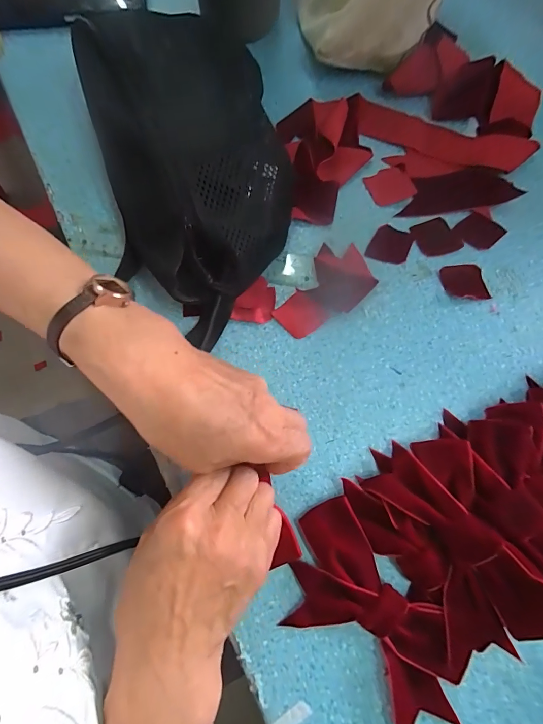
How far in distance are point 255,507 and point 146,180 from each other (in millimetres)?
231

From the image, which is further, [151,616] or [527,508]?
[527,508]

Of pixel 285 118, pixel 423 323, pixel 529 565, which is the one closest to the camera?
pixel 529 565

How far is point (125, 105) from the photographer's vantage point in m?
0.24

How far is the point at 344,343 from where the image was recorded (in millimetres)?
286

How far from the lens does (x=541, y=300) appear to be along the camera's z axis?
29.5cm

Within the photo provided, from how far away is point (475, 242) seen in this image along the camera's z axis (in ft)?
1.01

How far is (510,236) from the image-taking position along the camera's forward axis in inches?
12.16

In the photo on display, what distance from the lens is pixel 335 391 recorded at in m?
0.28

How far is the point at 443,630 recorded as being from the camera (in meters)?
0.23

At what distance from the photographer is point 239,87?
0.918 ft

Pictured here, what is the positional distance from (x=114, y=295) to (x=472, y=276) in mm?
277

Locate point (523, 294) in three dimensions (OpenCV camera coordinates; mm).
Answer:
(212, -56, 296)

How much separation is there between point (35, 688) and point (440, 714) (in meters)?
0.24

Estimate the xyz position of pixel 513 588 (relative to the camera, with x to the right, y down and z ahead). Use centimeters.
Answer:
(14.8, 13.8, 21.6)

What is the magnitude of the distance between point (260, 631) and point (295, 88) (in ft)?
1.53

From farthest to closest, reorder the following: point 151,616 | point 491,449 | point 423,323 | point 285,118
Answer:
point 285,118 → point 423,323 → point 491,449 → point 151,616

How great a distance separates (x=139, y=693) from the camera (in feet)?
0.57

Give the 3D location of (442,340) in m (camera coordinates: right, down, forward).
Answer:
(0.139, -0.017, 0.287)

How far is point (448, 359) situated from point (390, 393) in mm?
56

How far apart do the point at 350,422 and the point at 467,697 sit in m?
0.19

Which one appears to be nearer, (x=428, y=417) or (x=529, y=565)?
(x=529, y=565)

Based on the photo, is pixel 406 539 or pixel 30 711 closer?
pixel 30 711
